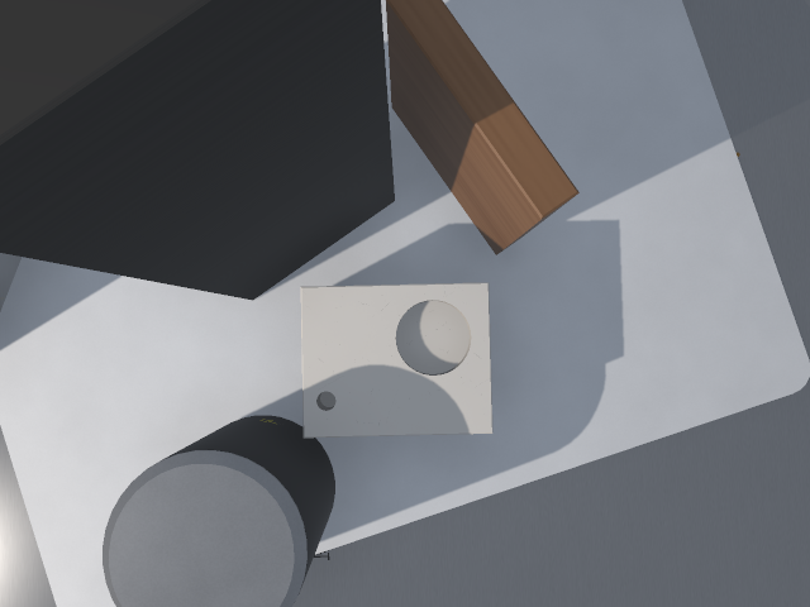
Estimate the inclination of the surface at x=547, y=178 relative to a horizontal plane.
0 deg.
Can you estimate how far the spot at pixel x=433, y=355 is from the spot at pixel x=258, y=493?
10.1 centimetres.
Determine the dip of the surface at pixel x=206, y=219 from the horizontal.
90 deg.
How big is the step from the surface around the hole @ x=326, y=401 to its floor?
1.3 centimetres.
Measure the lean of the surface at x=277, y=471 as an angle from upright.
1 deg.
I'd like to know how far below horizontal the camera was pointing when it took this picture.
88 deg.
